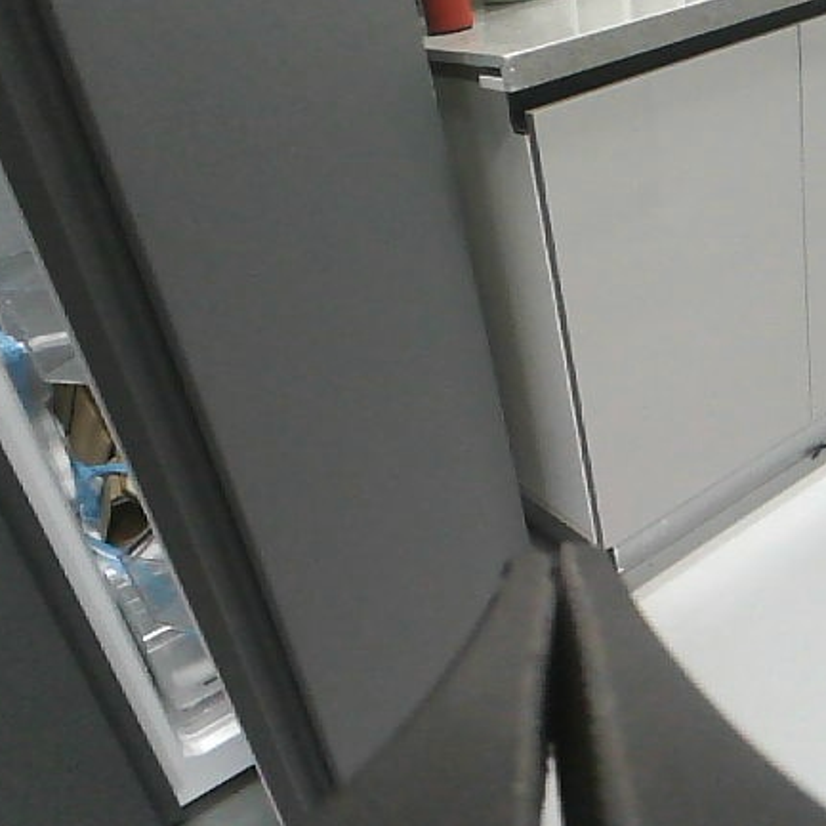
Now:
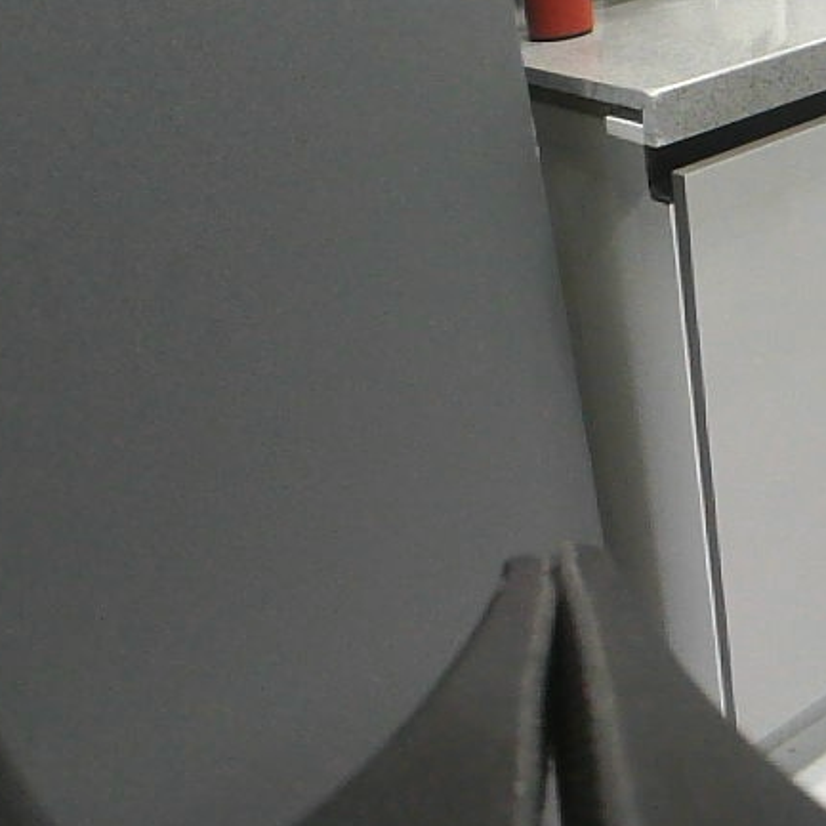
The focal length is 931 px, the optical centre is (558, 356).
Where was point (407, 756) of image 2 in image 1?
on the gripper
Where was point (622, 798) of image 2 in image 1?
on the gripper
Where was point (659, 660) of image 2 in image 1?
on the gripper
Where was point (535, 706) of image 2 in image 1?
on the gripper
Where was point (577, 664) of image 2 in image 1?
on the gripper
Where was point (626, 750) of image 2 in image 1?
on the gripper
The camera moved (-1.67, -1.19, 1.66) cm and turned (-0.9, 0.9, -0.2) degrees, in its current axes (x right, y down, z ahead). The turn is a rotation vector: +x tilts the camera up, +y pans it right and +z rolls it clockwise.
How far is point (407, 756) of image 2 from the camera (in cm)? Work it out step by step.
Match in image 1: it moves with the camera, so can't triangulate
Depth by eye ≈ 7.2 cm
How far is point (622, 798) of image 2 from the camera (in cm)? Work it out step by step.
Match in image 1: it moves with the camera, so can't triangulate
Depth by eye ≈ 6.5 cm
